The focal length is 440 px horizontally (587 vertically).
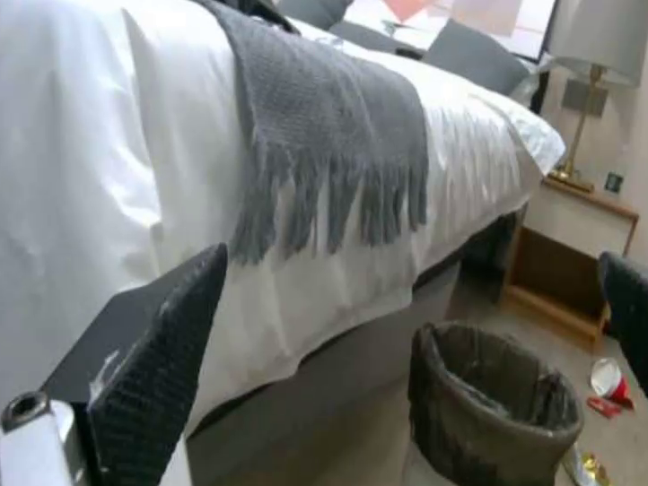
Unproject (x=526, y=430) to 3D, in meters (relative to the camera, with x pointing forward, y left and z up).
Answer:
(0.527, -0.255, -0.178)

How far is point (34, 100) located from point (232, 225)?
0.160 meters

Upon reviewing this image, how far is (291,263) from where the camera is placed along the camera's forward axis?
1.584ft

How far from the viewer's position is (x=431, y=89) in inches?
32.97

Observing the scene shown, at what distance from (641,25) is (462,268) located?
977 mm

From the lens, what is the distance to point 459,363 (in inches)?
29.56

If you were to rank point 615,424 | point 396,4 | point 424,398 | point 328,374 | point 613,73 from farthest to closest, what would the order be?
point 396,4 > point 613,73 > point 615,424 > point 328,374 > point 424,398

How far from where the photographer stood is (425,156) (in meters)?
0.723

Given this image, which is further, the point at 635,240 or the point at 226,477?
the point at 635,240

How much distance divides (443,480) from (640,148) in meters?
1.621

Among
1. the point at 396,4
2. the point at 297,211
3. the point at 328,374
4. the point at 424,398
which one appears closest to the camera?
the point at 297,211

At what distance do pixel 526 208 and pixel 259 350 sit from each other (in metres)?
1.436

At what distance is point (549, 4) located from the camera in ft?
5.741

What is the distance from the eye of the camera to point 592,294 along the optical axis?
166.6 cm

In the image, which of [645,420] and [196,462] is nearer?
[196,462]

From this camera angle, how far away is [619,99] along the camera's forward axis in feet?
5.497

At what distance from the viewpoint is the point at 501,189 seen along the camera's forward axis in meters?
1.283

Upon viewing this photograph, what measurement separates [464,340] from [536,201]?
105.1cm

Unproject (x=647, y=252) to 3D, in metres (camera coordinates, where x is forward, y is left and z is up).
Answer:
(1.673, -1.323, -0.028)

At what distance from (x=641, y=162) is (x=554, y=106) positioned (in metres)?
0.383

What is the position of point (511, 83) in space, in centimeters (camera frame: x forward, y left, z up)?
(168.1, -74.2, 47.5)

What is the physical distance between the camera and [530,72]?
173.0 centimetres

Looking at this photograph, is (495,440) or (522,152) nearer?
(495,440)
